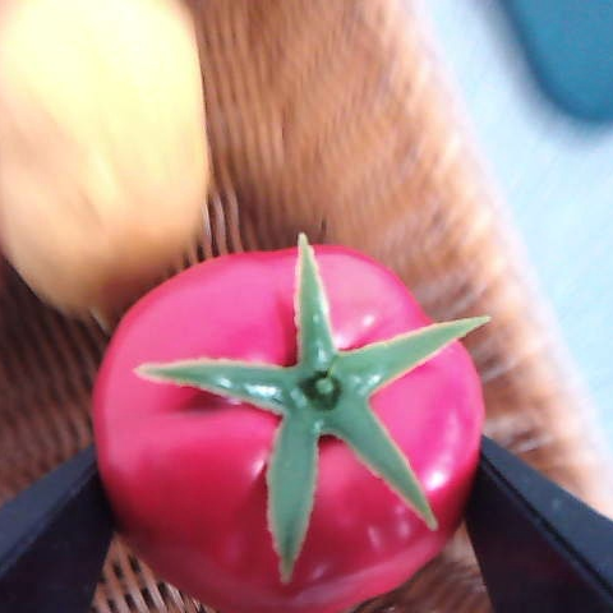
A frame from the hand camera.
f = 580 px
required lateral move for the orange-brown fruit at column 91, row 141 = left
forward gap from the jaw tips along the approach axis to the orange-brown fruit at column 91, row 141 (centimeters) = 4
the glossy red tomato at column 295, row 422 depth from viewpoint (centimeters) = 11
